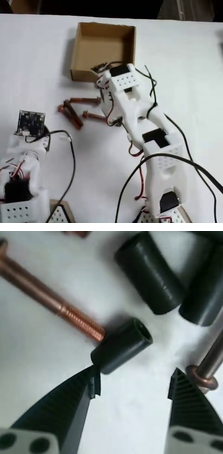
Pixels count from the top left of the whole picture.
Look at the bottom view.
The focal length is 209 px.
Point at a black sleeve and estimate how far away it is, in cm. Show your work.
Position in the image: (121, 345)
Endpoints: (94, 364), (146, 327)
Apparent size = sqrt((146 - 94)^2 + (364 - 327)^2) = 64 px
Real size ≈ 3.7 cm
Depth = focal length * real size / apparent size = 209 * 3.7 / 64 = 12.1 cm
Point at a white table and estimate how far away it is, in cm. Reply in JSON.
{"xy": [5, 361], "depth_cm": 13.8}
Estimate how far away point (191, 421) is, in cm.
8.6
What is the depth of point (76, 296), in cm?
10.9
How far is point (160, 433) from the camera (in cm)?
17.5
